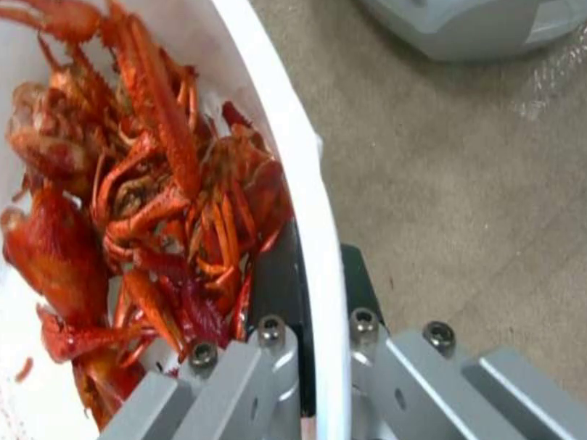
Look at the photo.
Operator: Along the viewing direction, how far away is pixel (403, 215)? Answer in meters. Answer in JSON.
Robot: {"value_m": 0.664}
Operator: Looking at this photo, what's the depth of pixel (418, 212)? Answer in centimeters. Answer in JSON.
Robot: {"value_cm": 65.6}
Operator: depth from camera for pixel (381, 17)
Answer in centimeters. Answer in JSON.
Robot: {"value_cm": 61.8}
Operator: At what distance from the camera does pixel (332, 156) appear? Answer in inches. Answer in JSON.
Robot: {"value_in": 27.9}
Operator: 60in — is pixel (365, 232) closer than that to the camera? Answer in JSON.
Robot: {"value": true}
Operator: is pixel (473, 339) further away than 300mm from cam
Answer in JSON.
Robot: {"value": true}
